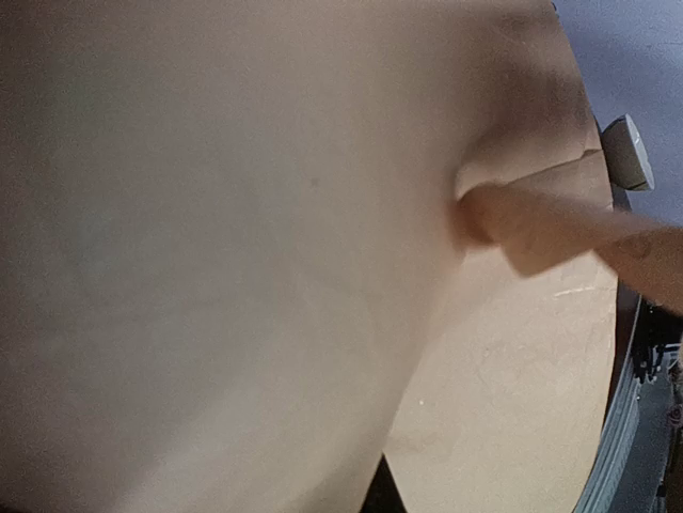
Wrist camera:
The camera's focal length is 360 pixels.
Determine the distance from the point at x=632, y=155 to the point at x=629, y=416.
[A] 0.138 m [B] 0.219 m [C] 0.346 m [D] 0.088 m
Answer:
C
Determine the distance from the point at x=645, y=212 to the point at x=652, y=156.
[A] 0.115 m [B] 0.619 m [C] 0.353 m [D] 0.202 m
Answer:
A
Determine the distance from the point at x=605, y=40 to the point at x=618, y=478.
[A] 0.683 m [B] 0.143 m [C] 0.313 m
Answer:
A
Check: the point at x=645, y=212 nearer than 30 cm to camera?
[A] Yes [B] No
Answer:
B
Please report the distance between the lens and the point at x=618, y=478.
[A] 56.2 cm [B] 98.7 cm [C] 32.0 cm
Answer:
C
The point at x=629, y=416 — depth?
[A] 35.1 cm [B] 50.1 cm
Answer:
A
